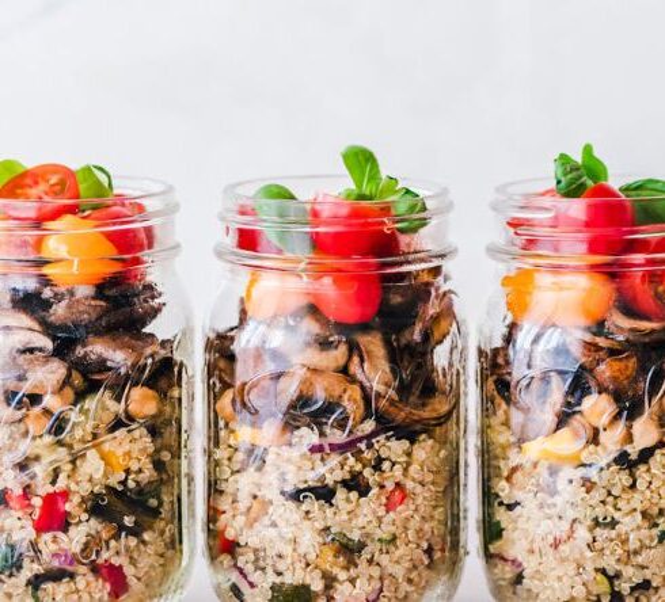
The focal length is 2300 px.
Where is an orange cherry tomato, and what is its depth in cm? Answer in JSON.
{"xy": [558, 297], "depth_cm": 69.3}
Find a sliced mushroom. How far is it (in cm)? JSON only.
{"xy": [387, 385], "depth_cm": 68.9}
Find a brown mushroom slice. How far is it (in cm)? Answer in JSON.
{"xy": [113, 353], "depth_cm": 69.7}
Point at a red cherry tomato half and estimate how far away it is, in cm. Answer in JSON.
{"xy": [352, 228], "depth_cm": 68.5}
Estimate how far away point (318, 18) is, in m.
0.915
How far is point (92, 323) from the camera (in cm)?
69.3
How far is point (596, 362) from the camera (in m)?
0.684
